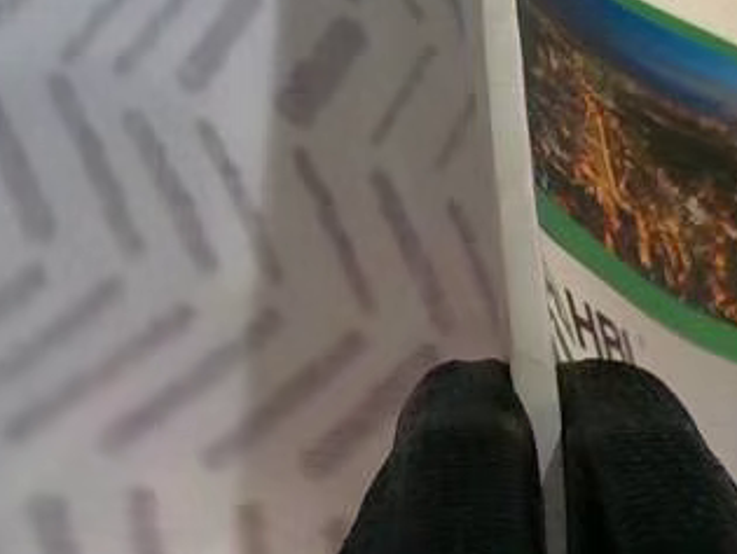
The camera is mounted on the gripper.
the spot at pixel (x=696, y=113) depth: 244 mm
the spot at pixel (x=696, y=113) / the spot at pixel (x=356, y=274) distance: 110 mm
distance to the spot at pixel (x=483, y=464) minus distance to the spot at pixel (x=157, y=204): -112 mm
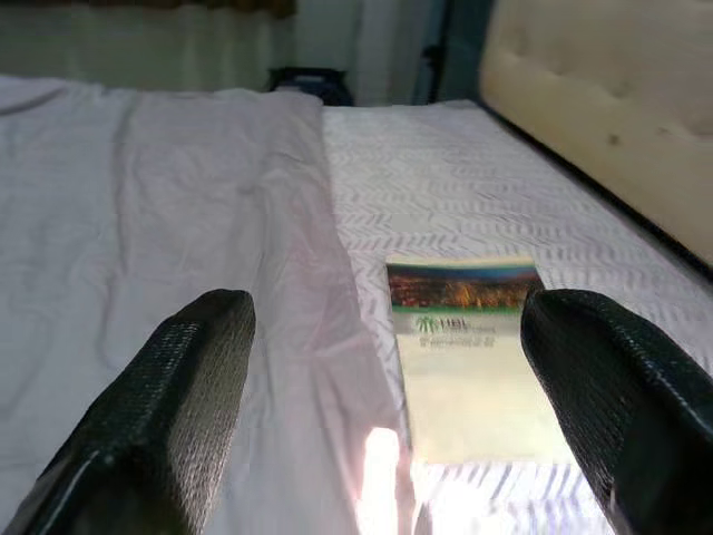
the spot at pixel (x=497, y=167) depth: 885 mm
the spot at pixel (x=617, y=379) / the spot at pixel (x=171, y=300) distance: 492 mm
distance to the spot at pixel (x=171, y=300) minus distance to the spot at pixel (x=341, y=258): -81 mm
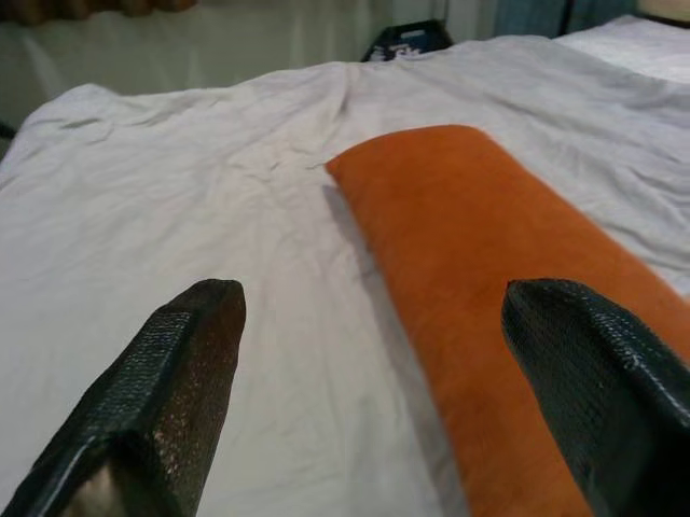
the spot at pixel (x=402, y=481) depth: 319 mm
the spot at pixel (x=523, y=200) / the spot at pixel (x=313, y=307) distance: 237 mm
